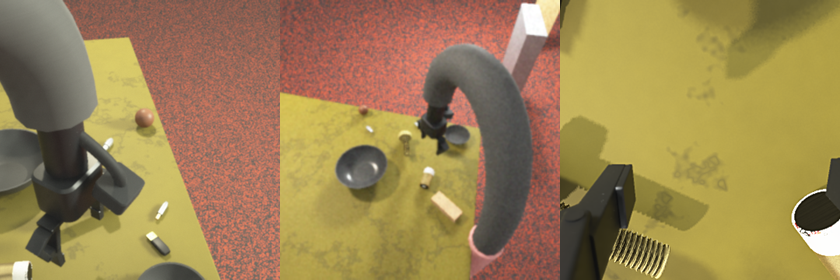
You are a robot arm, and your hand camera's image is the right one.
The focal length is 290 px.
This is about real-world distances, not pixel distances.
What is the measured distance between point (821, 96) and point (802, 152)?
34 millimetres

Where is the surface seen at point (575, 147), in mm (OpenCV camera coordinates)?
(-74, 4, 165)

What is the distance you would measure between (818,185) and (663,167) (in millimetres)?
95

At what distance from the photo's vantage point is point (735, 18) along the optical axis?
0.14 metres

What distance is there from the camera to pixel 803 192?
179 mm

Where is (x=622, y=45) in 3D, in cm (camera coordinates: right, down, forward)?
(-4.0, -4.9, 14.6)

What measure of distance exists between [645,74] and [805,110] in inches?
3.53

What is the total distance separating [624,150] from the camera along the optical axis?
0.17 metres

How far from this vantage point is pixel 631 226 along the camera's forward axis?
0.18 m

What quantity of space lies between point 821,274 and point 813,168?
0.274 feet

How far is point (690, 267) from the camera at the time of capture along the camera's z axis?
199 mm

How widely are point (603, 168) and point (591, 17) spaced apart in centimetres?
8.5

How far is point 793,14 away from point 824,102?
0.05 metres

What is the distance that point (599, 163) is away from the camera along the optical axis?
0.555 ft

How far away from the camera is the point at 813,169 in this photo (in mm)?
174

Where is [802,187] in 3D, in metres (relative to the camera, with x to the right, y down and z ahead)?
(0.063, 0.029, 0.178)

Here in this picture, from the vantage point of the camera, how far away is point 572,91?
15.4 centimetres

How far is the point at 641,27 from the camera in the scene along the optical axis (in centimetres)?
14.3
